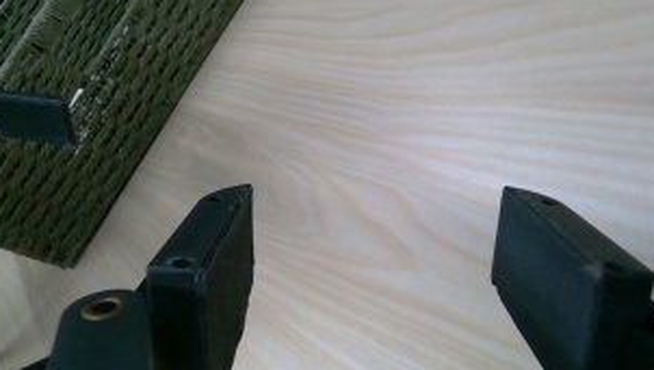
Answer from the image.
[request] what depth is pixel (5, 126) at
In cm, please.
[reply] around 23.7 centimeters
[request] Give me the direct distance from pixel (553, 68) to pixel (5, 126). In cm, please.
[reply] around 26.3 centimeters
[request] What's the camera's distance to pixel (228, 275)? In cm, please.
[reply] around 8.0 centimeters
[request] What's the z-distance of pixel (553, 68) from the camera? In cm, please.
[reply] around 20.0 centimeters
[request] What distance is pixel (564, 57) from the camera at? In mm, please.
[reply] around 199 millimeters
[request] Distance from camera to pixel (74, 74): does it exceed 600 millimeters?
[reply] no
